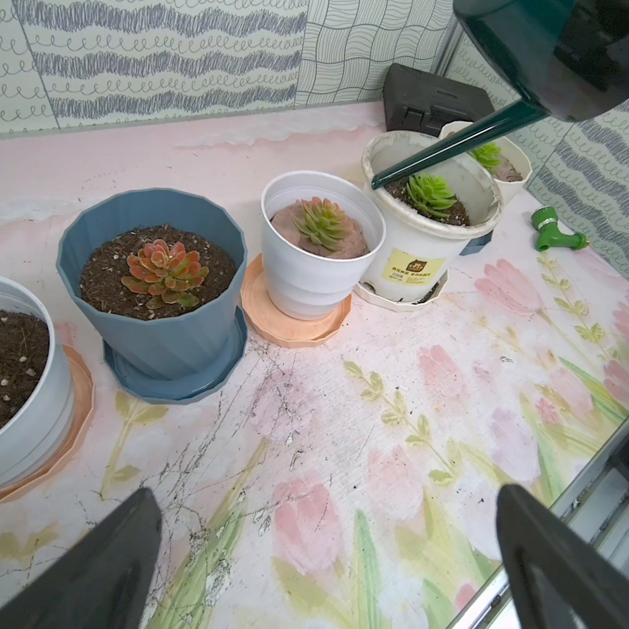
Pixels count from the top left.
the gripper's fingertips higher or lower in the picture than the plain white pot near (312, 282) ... lower
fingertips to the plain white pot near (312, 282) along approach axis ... 255 millimeters
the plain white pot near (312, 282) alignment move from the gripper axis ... left 16 millimeters, down 48 millimeters
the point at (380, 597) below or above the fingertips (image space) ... below
